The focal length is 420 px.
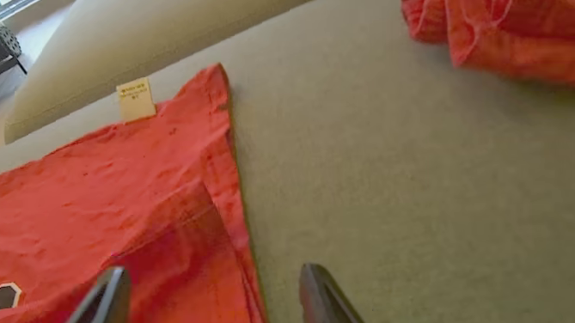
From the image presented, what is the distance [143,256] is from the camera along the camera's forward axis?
0.177 metres

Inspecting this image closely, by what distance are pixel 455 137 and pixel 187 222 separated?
5.13 inches

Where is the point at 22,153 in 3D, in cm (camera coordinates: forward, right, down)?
(38.0, -25.3, -1.2)

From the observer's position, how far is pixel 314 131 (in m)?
0.251

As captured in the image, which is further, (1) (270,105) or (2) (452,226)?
(1) (270,105)

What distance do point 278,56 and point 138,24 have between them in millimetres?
421

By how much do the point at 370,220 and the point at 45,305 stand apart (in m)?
0.160

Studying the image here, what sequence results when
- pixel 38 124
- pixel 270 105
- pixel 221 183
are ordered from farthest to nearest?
1. pixel 38 124
2. pixel 270 105
3. pixel 221 183

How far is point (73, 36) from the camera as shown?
78.9 centimetres

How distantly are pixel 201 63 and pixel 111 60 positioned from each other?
301mm

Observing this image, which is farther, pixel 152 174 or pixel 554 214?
pixel 152 174

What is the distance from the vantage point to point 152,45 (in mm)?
629

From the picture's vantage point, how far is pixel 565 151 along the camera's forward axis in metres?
0.195

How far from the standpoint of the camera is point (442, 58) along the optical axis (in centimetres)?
26.9

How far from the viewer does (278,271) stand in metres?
0.185

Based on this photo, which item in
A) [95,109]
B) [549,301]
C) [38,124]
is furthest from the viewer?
[38,124]

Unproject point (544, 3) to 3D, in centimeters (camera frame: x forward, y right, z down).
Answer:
(21.2, 10.7, -6.5)

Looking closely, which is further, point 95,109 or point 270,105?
point 95,109

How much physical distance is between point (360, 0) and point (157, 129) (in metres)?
0.201

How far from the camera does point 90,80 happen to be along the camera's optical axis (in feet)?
2.063

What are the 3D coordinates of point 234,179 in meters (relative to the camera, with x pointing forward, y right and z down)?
(0.231, -0.029, 0.010)

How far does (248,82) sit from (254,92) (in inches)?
0.83

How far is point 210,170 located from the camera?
24.0cm
